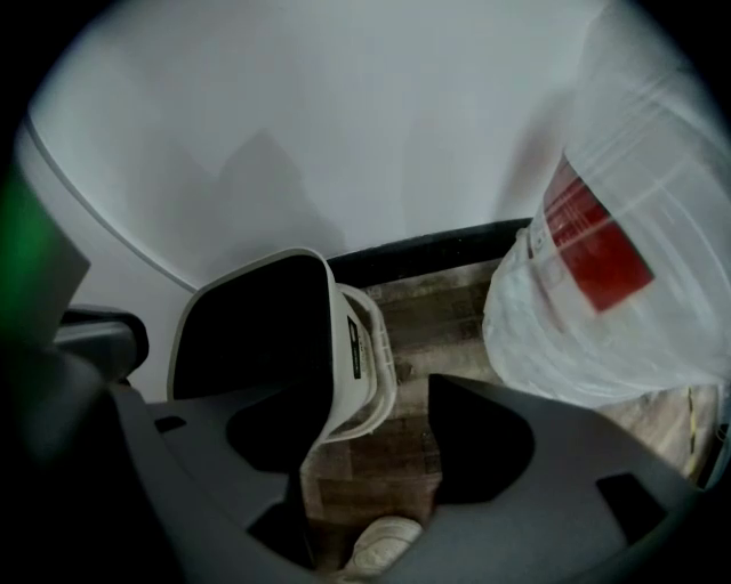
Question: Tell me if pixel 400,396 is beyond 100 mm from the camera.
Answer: yes

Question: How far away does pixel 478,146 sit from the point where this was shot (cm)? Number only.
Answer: 13.9

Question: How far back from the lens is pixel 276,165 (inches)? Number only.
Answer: 5.9

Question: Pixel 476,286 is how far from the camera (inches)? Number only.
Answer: 11.5

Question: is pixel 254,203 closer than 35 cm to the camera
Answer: yes

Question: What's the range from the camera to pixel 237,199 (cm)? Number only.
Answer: 17.0

